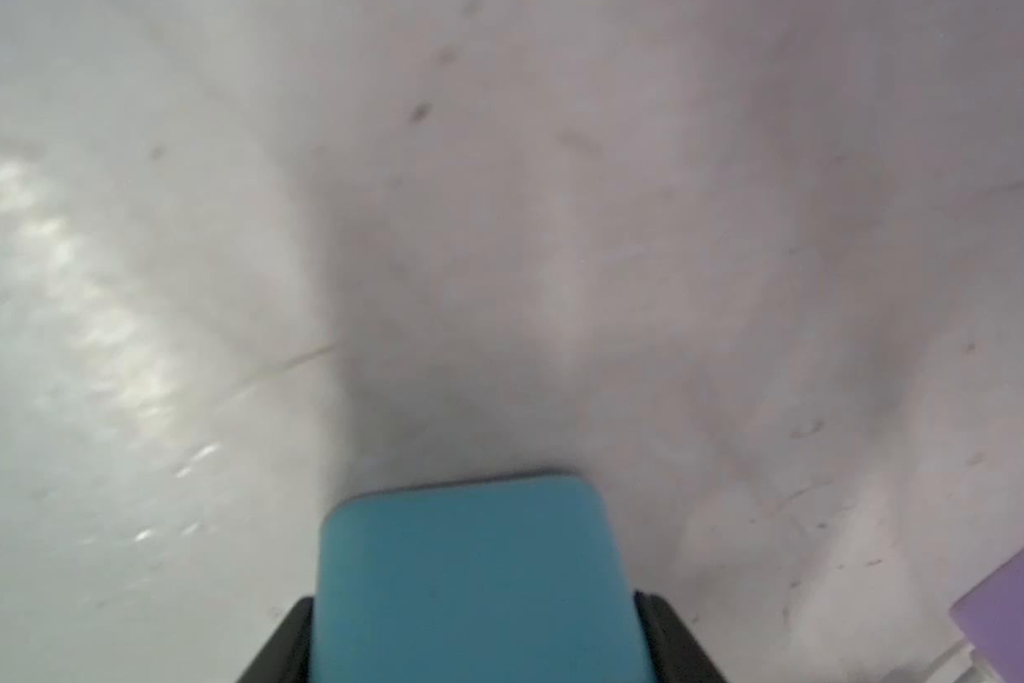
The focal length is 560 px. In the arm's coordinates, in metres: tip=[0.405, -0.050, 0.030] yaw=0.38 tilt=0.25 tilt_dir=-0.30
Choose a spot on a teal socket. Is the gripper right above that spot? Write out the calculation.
Teal socket: pixel (469, 578)
Going straight down, the gripper lands at: (487, 627)
Offset right in the picture ≈ -0.003 m
Offset up in the picture ≈ 0.019 m
Picture right, in the arm's axes = (cos(yaw), sin(yaw)) = (cos(0.38), sin(0.38)) = (0.929, 0.371)
Picture up, in the arm's axes = (-sin(yaw), cos(yaw)) = (-0.371, 0.929)
Move = offset right · picture right + offset up · picture up = -0.003 · (0.929, 0.371) + 0.019 · (-0.371, 0.929) = (-0.010, 0.017) m
Goal = tip + move = (0.405, -0.050) + (-0.010, 0.017) = (0.395, -0.033) m
Distance to move = √((-0.010)² + 0.017²) = 0.01972 m
Lined up (within 0.02 m)? 0.01972 < 0.02, so yes
